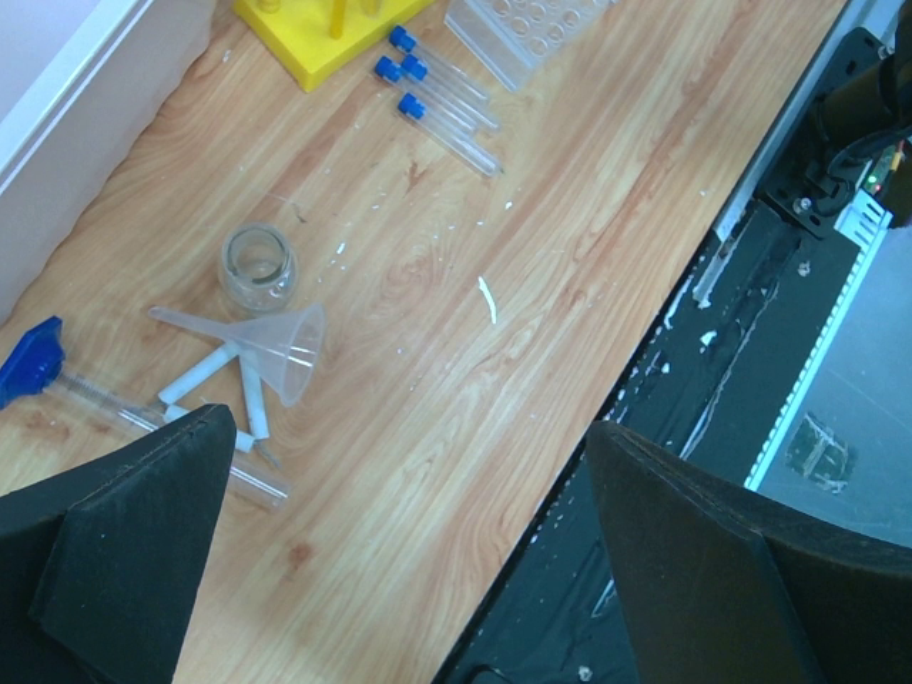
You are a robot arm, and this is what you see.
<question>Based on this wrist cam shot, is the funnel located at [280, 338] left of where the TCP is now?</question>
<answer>yes</answer>
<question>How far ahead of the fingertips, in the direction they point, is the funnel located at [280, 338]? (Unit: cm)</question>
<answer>15.9 centimeters</answer>
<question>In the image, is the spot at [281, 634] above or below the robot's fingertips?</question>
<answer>below</answer>
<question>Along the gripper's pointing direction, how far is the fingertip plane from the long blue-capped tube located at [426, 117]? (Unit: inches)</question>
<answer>12.8 inches</answer>
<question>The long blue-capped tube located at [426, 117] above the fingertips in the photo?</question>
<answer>yes</answer>
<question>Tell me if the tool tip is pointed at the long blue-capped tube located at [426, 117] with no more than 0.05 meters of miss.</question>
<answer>no</answer>
